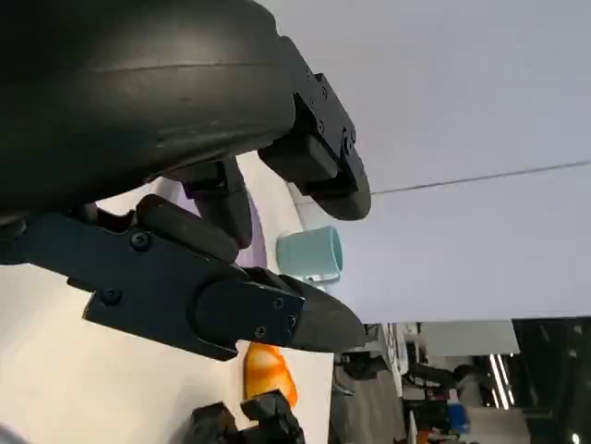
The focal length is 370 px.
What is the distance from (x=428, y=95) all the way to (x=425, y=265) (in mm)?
349

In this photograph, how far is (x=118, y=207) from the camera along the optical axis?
29.3 cm

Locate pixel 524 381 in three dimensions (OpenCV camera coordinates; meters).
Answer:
(2.210, 1.561, 3.539)

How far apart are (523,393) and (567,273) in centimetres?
368.1

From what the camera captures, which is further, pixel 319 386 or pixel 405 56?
pixel 319 386

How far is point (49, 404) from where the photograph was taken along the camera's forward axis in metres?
0.21

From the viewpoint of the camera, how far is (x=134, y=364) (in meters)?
0.28

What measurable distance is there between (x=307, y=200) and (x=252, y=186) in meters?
0.18

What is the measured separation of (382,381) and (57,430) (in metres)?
4.41

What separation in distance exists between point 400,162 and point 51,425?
0.56 metres

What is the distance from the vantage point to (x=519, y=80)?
49.0cm

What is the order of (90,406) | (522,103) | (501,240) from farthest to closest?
1. (501,240)
2. (522,103)
3. (90,406)

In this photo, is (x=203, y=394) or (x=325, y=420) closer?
(x=203, y=394)

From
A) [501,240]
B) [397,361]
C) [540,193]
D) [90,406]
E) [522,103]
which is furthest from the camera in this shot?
[397,361]

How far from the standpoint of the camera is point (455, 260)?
713 millimetres

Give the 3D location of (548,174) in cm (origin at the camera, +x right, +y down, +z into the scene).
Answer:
(38.3, -7.6, 55.5)

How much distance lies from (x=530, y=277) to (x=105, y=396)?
2.358 ft

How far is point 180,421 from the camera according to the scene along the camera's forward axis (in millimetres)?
322

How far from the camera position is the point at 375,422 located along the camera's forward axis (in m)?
3.54

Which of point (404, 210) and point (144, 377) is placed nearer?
point (144, 377)

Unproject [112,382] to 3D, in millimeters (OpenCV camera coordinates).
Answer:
(-136, 115, 261)

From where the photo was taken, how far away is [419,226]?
0.69 metres

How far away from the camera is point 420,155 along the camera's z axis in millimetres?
601
